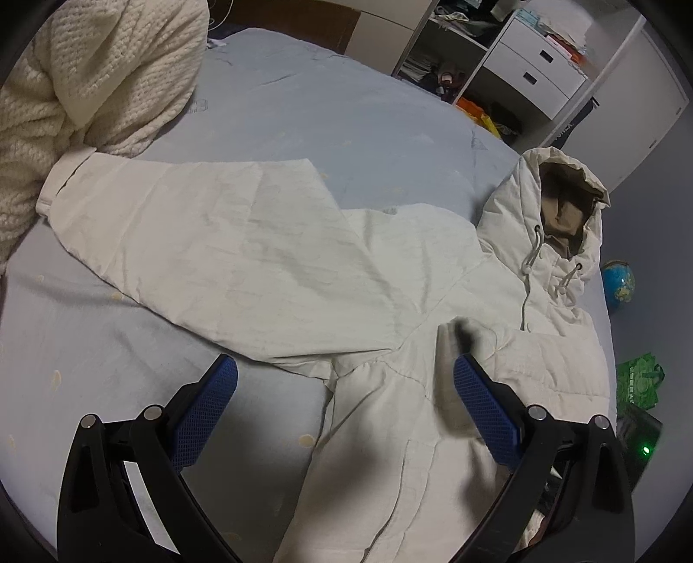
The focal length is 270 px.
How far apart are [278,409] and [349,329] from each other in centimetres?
8.6

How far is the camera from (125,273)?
0.611 feet

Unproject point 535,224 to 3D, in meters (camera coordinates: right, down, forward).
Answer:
(0.283, -0.093, 0.313)

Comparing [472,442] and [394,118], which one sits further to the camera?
[394,118]

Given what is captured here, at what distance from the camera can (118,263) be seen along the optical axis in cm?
18.7

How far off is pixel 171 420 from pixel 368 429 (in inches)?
5.72

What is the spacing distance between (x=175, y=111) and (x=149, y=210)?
9.32 inches

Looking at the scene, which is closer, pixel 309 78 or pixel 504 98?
pixel 309 78

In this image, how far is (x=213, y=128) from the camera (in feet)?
1.115

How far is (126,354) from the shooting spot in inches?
6.48

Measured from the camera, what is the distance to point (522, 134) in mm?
1188

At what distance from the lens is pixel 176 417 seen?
0.208 ft

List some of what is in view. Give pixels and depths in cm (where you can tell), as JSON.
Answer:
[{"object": "bed", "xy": [303, 108], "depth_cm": 42.0}, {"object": "big cream jacket", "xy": [303, 269], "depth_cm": 21.7}, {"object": "hood", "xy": [559, 208], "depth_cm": 35.8}, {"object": "fluffy cream blanket", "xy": [87, 78]}]

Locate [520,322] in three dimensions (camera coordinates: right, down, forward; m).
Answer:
(0.244, 0.050, 0.310)

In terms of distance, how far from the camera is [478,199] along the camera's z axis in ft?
1.481

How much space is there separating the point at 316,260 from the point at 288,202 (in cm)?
6.2

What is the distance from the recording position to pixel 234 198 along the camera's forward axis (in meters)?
0.231

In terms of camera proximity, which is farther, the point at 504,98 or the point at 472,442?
the point at 504,98
